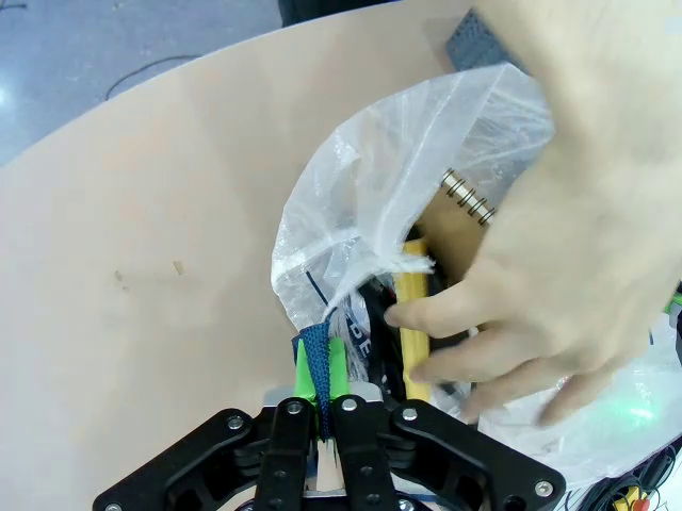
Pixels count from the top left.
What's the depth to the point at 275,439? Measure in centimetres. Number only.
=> 9.0
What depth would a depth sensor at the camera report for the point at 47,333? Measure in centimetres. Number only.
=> 28.8
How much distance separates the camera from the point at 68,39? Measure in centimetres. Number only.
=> 107.0
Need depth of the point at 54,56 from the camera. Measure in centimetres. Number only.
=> 105.6
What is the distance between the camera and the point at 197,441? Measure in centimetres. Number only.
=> 8.9
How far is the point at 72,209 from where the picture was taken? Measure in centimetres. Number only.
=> 30.3
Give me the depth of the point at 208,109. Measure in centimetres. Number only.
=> 34.1
